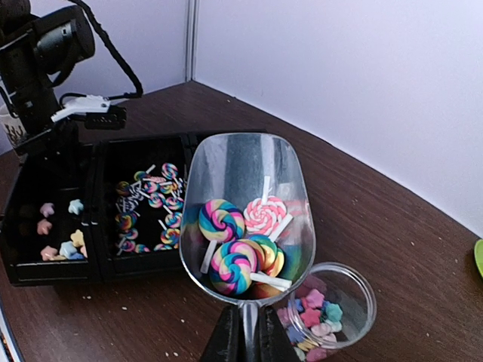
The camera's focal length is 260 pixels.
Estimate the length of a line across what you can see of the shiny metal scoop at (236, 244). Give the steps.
Actual span ≈ 5.7 cm
Opposite edges: (179, 244), (315, 244)
Span in the image = 315 − 179 = 136 px
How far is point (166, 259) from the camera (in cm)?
24.6
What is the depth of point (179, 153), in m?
0.353
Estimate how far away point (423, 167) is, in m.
0.477
